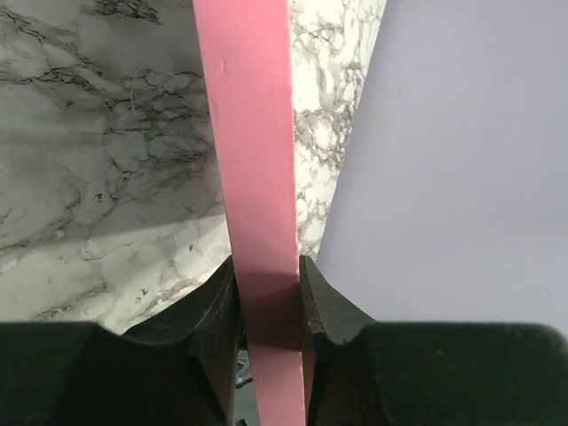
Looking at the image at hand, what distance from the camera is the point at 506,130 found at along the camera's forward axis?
0.683m

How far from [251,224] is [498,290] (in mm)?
763

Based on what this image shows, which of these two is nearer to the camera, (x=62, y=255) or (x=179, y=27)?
(x=62, y=255)

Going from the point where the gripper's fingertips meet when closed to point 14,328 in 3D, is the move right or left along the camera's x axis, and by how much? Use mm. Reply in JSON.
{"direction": "left", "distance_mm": 19}

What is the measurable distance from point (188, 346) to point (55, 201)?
0.287 meters

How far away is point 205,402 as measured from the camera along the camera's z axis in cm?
7.7

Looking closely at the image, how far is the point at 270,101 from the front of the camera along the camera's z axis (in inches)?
3.43

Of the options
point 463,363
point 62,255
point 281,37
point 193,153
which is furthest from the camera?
point 193,153

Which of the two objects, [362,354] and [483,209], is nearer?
[362,354]

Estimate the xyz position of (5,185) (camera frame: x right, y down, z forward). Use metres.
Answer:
(-0.208, -0.023, 0.255)

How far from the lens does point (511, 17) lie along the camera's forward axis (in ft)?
2.197

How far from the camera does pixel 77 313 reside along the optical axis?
0.339 metres

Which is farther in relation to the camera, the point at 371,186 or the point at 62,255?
the point at 371,186

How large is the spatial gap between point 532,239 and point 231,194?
0.759 meters

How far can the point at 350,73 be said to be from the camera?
0.706 meters

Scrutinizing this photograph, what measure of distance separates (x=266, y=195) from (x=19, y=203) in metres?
0.262

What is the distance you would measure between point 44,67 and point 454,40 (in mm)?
751

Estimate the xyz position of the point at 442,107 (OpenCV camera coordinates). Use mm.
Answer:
(331, -233, 736)

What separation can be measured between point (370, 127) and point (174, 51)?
55.9cm

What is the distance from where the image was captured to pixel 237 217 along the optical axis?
10.1 centimetres

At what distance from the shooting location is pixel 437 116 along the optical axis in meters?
0.740

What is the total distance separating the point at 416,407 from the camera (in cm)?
2.9

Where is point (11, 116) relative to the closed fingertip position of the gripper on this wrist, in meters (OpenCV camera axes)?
(-0.189, -0.090, 0.095)

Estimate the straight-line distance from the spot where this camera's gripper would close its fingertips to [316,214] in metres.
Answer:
0.639

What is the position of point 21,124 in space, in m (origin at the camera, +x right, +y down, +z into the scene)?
(-0.194, -0.068, 0.251)

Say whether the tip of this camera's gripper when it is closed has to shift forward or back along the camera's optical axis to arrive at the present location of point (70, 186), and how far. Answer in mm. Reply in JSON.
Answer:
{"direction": "forward", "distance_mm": 146}

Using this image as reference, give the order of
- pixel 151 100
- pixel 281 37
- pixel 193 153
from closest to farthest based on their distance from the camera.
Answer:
pixel 281 37
pixel 151 100
pixel 193 153
